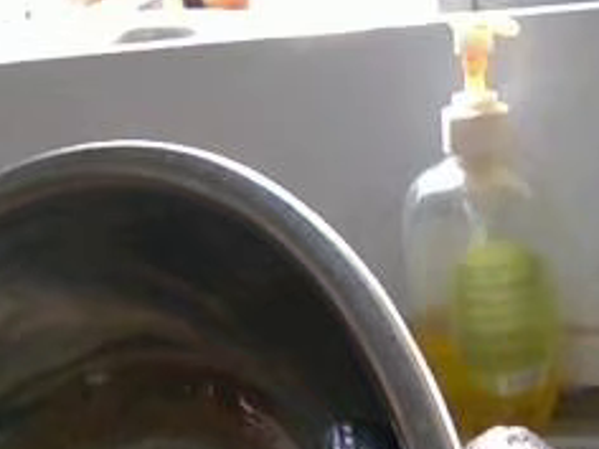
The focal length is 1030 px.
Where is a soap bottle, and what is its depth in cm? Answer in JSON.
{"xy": [478, 239], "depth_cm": 45.9}
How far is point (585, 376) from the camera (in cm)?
53.1
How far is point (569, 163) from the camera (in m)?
0.499
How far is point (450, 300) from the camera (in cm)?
47.0
